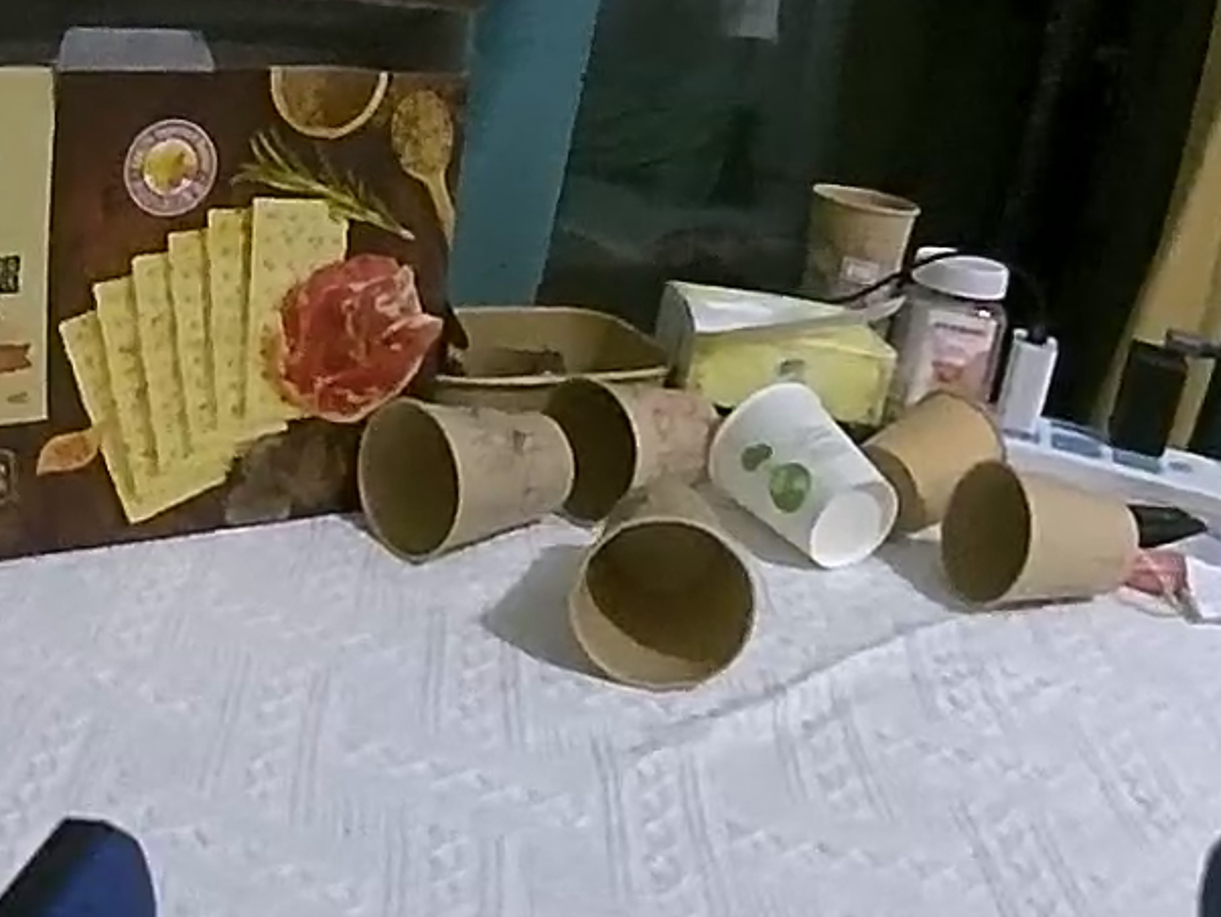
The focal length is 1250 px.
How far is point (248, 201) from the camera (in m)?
0.515
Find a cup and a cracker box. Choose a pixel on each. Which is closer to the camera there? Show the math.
Cup: at (781, 451), depth ≈ 63.9 cm
Cracker box: at (94, 250), depth ≈ 47.8 cm
Comparison: 47.8 < 63.9
Closer to the camera: cracker box
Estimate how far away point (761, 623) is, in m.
0.574
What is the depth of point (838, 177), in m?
1.478
